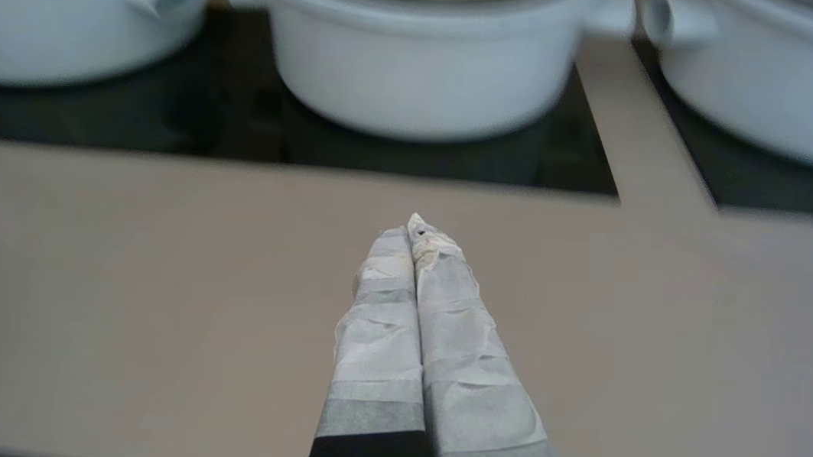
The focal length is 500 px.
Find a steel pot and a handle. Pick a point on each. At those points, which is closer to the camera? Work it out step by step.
Steel pot: at (421, 69), depth ≈ 41.6 cm
Handle: at (677, 12), depth ≈ 47.1 cm
Depths: 41.6 < 47.1
Closer: steel pot
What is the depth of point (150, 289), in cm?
34.7
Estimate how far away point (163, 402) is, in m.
0.29
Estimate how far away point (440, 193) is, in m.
0.41
